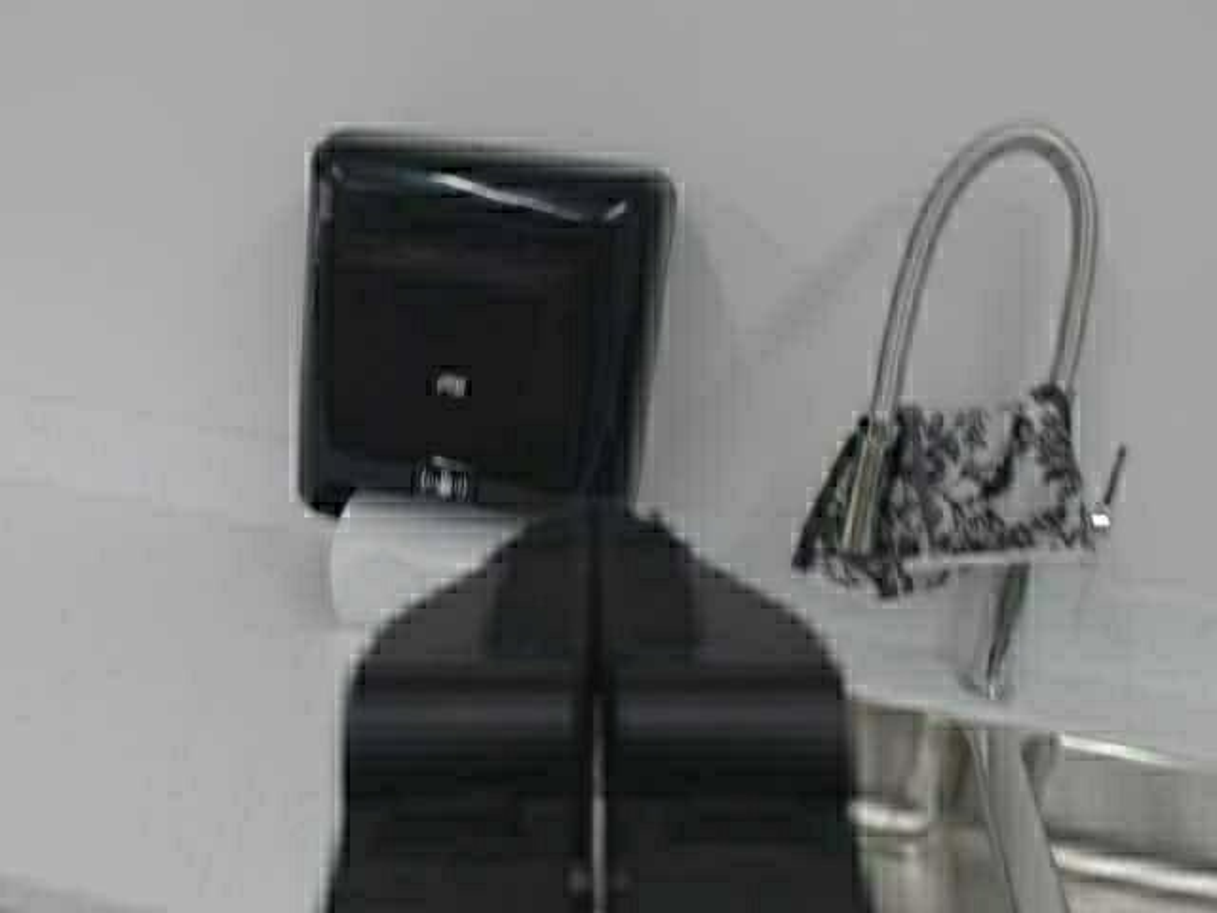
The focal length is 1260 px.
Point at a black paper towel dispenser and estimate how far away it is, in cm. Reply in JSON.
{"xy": [487, 280], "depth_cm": 100.8}
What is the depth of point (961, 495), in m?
1.020
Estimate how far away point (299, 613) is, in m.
1.128
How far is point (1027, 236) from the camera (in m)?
1.084
